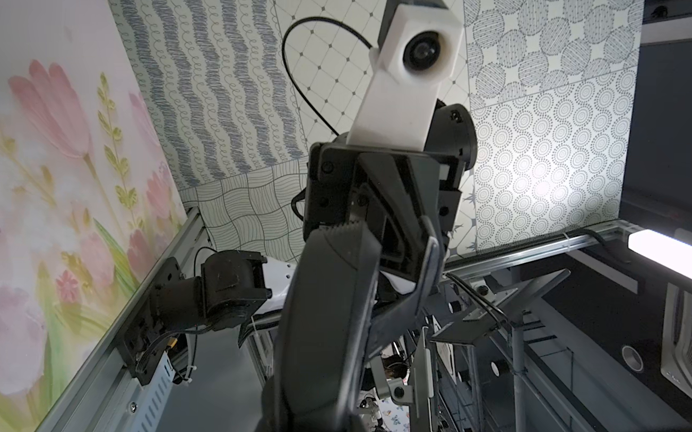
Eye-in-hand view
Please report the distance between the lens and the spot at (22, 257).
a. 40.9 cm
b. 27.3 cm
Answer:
b
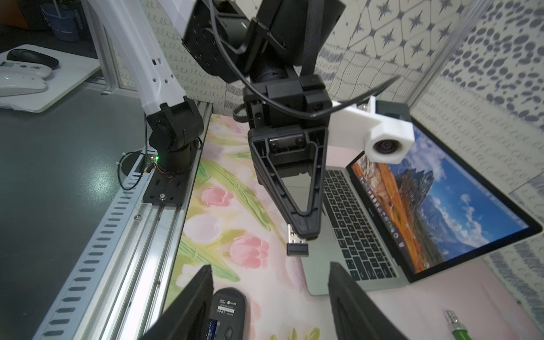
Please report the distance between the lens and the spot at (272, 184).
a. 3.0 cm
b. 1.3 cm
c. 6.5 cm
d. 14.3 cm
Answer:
d
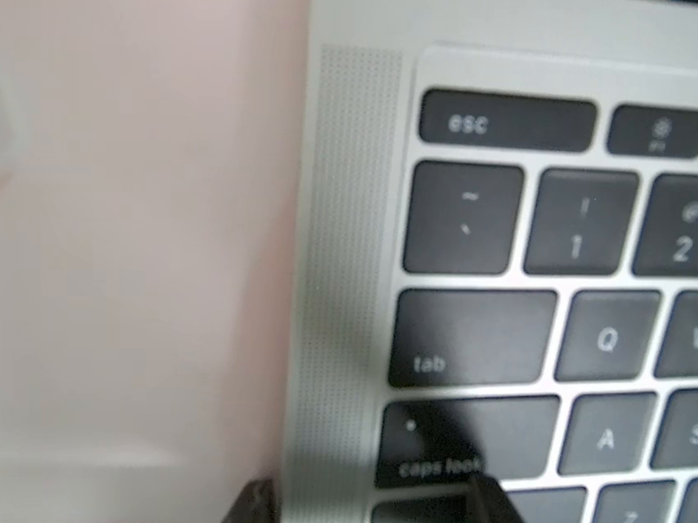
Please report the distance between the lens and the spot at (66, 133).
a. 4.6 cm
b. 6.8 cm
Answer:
b
